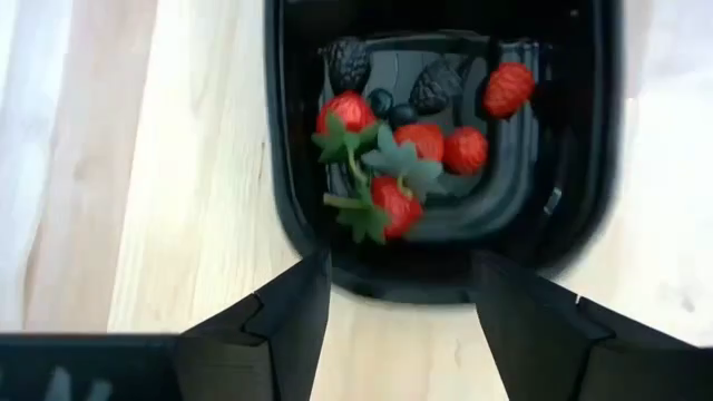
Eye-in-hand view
**distance from camera to the point at (391, 22)?
(A) 7.2 inches
(B) 3.9 inches**
(A)

**How far away does the point at (265, 324) sit from the point where this was shot?
(A) 0.6 inches
(B) 5.5 inches
(C) 1.3 inches
(D) 2.7 inches**
(D)

**the point at (563, 263) vs the point at (414, 119), which is further away
(A) the point at (563, 263)
(B) the point at (414, 119)**
(B)

**How far back from the lens is the point at (44, 154)?
(A) 5.2 inches
(B) 7.6 inches**
(B)

**Let me know the depth of the point at (123, 148).
(A) 0.9 inches
(B) 3.7 inches
(C) 7.6 inches
(D) 1.8 inches**
(C)

**Depth reading at the point at (475, 167)?
(A) 13.0 inches
(B) 3.8 inches
(C) 7.1 inches**
(C)

